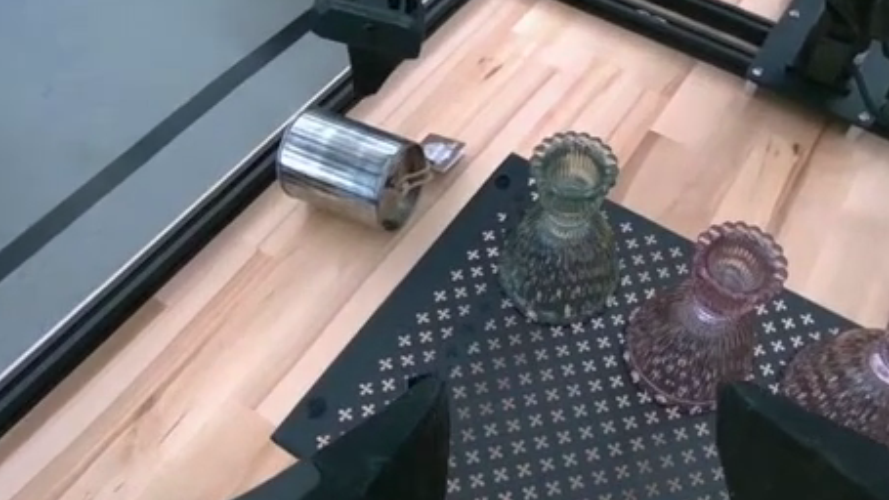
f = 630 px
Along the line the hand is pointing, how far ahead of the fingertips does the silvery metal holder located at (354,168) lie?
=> 38.5 cm
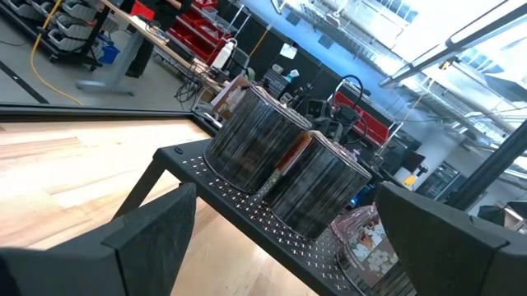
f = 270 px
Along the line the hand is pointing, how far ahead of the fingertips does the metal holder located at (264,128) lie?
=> 15.1 cm
